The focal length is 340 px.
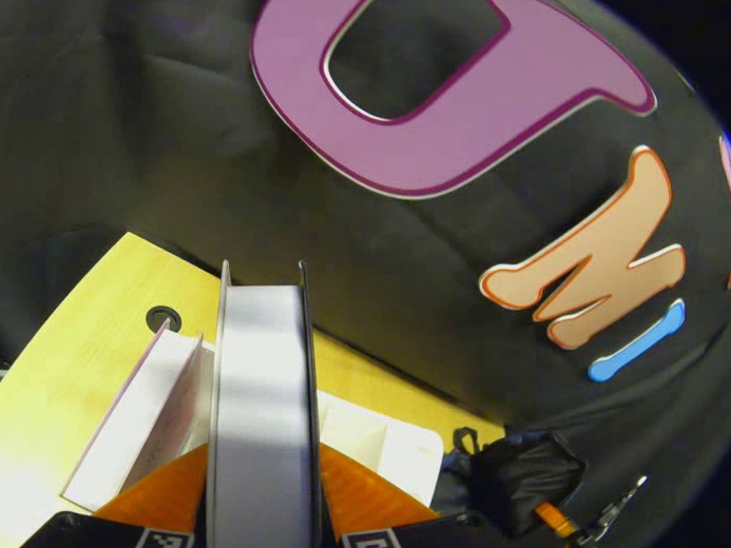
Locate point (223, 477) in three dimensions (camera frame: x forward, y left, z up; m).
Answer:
(0.079, 0.040, -0.072)

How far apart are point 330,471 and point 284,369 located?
0.048 m

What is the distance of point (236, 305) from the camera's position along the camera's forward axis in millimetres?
130

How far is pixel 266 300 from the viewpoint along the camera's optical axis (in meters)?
0.136

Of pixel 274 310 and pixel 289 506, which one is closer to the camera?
pixel 289 506

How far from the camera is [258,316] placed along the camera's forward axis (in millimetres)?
129

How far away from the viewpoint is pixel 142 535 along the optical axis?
1.70 inches

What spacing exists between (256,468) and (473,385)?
0.532 m

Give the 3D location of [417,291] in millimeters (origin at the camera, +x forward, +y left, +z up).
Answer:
(419, -65, -23)

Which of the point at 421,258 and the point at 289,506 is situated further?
the point at 421,258

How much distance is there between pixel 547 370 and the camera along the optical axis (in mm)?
465

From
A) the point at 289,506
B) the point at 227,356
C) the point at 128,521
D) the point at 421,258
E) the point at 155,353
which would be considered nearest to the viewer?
the point at 128,521

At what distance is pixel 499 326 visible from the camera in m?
0.433

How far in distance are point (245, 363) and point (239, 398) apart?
1.6 centimetres

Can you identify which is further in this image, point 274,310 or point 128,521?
point 274,310

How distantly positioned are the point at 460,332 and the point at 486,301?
0.073 metres

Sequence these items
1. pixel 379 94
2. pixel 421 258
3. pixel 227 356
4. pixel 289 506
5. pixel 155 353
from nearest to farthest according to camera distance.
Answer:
pixel 289 506
pixel 227 356
pixel 155 353
pixel 379 94
pixel 421 258

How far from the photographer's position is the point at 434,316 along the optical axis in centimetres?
44.3

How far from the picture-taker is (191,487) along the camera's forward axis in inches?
3.07

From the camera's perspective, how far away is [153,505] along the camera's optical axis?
0.063 m

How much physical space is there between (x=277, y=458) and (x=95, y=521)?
0.062m

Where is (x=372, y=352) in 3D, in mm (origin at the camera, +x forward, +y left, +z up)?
(544, -16, -145)

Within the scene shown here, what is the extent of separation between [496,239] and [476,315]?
12.5 cm
